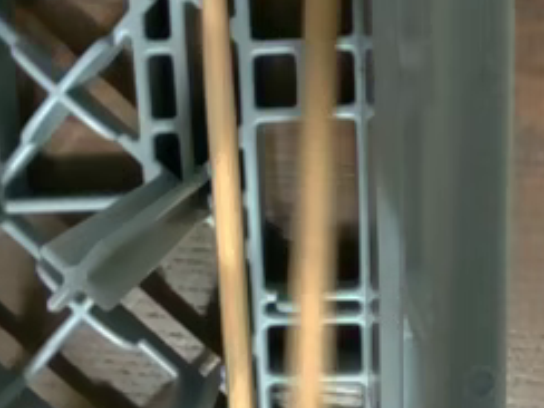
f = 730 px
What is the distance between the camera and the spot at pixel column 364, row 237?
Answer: Around 7 in.
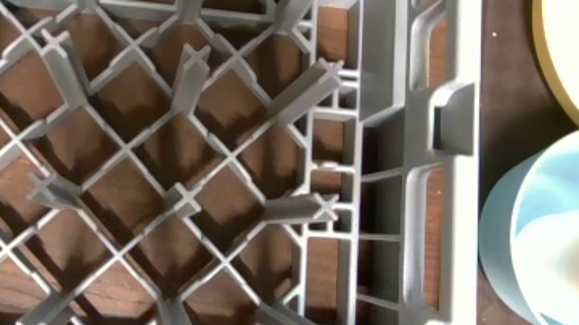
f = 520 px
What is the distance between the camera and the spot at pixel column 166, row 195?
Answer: Around 10 in.
